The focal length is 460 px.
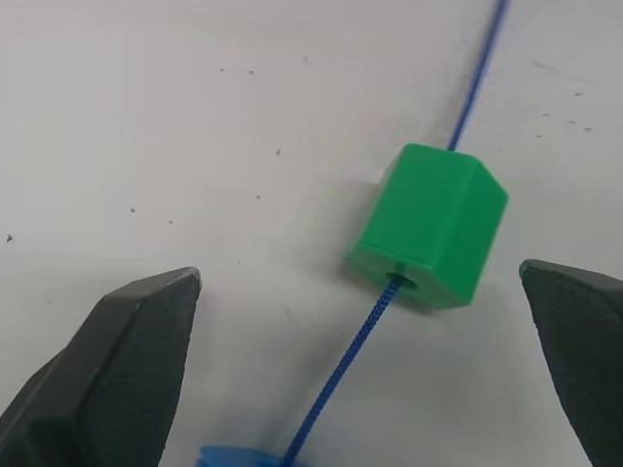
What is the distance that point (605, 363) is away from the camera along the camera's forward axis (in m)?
0.07

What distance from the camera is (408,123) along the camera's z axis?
0.12m

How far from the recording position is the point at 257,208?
0.12 m

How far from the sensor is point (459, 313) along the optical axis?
10.3 centimetres

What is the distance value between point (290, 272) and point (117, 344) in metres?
0.06

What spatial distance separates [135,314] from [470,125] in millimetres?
96

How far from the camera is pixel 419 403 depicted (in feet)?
0.30

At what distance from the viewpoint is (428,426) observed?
0.09 metres

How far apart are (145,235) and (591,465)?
109 millimetres

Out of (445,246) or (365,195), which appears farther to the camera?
(365,195)

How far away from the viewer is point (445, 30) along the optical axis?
13.2cm

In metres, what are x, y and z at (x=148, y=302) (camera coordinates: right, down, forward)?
(-0.027, 0.011, 0.075)

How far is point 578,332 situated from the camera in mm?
78

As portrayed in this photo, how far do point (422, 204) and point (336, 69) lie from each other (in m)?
0.06

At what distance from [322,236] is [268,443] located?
0.164ft

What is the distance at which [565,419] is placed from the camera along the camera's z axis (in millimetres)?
80

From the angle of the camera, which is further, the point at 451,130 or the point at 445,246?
the point at 451,130

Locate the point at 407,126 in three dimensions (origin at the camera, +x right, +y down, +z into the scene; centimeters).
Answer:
(2.6, -2.9, 12.4)

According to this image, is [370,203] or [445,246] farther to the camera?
[370,203]

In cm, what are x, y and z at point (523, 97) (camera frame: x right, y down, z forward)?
(5.8, -3.7, 12.3)

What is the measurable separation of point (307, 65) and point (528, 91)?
6.3cm
